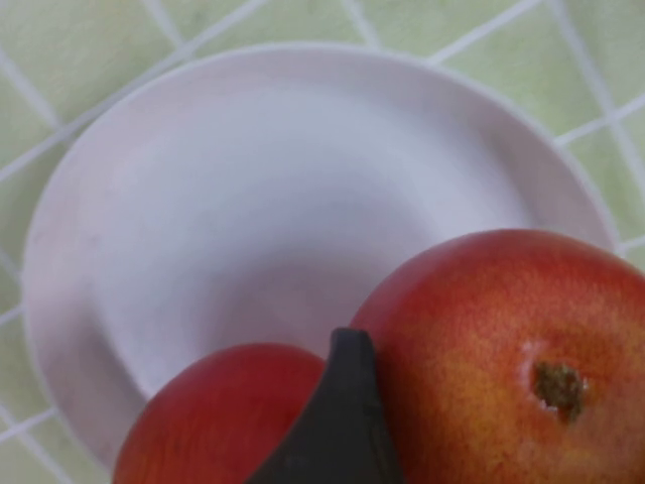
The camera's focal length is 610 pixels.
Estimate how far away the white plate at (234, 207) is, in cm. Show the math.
Actual span ≈ 16.5 cm
Edges: (26, 318), (509, 110)
Apparent span = √((509 - 26)² + (318 - 110)²) = 526 px
Depth = focal length · actual span / apparent span = 610 · 16.5 / 526 = 19.1 cm
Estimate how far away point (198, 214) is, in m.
0.198
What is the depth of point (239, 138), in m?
0.188
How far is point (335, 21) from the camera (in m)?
0.174
